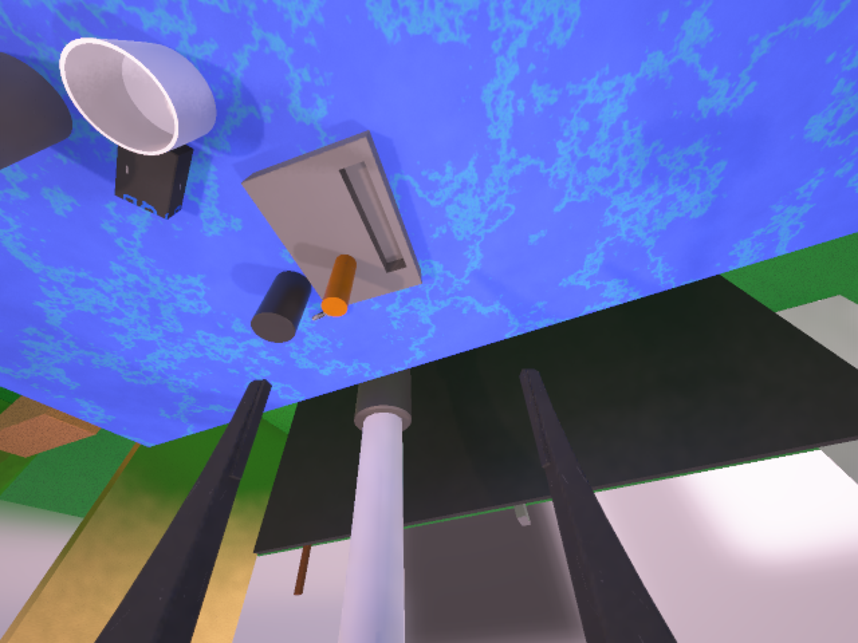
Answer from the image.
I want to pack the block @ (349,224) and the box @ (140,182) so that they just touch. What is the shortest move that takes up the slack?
1.6 inches.

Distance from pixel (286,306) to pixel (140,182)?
5.1 inches.

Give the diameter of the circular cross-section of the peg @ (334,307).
0.7 inches.

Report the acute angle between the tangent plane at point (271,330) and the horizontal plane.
0 deg.

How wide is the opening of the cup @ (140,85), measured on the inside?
1.9 inches.

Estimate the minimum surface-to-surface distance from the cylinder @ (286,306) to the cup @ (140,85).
4.6 inches.

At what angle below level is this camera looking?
48 deg.

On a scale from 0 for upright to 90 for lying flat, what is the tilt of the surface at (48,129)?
7 deg.

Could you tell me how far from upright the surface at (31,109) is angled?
7 deg.

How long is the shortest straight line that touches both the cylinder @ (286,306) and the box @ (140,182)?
3.4 inches.

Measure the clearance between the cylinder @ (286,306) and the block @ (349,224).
0.5 inches.

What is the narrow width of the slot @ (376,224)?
0.8 inches.

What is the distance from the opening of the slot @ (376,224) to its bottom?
0.7 inches.

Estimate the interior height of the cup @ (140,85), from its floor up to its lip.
1.6 inches.

